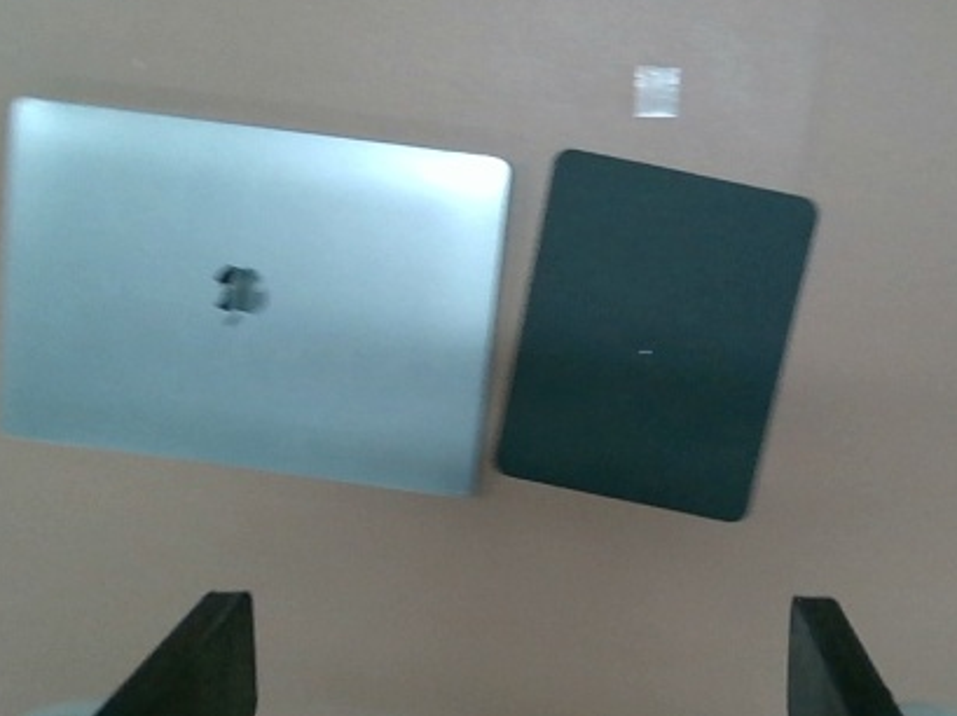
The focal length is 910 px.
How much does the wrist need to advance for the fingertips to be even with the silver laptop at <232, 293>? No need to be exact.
39 centimeters
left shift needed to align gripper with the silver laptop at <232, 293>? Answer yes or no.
yes
